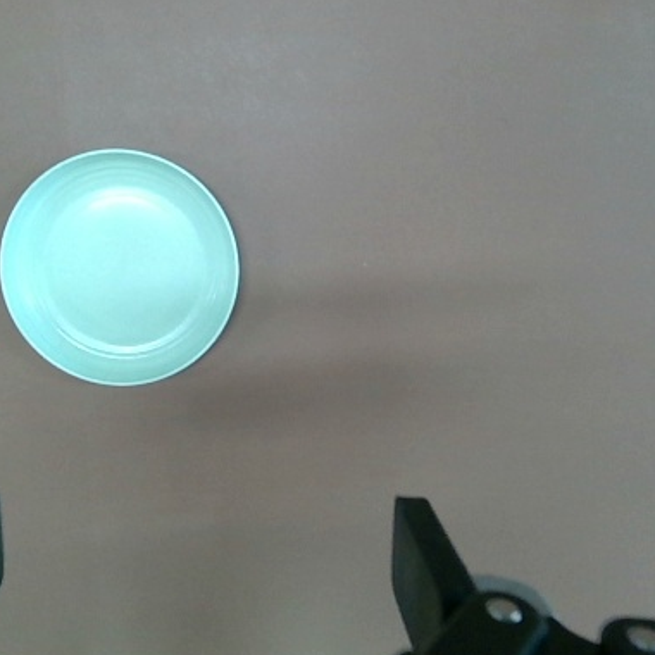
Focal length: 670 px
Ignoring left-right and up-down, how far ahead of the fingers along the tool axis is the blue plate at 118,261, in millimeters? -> 415mm
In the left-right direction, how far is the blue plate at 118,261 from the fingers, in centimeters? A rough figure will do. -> left: 10cm
